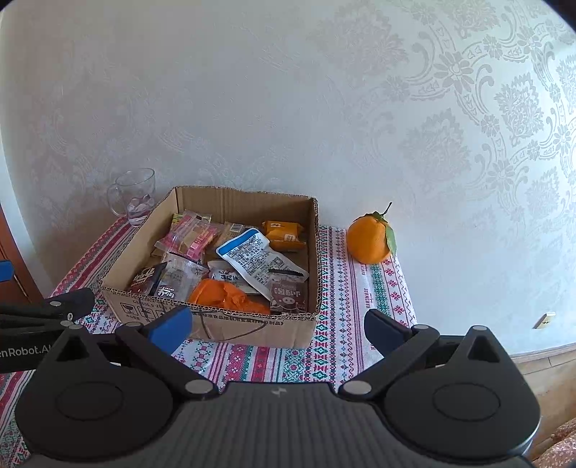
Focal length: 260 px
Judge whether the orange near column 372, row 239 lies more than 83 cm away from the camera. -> No
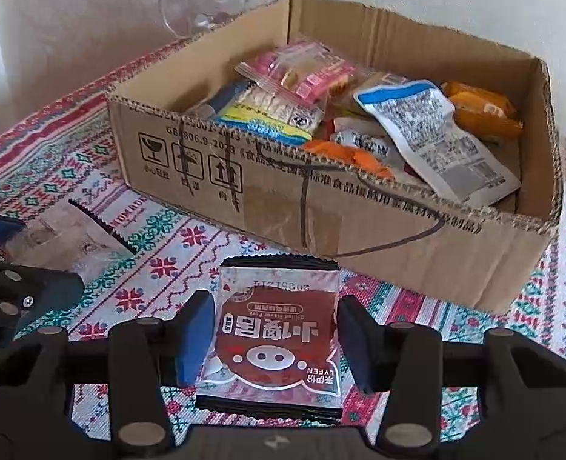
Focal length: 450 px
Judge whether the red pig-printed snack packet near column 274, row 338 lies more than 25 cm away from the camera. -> No
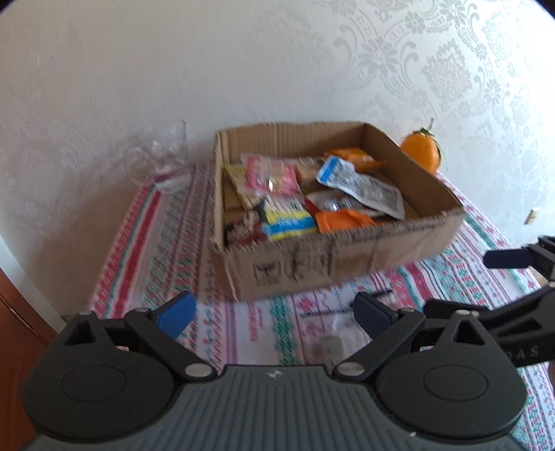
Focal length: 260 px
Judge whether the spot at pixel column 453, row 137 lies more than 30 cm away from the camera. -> Yes
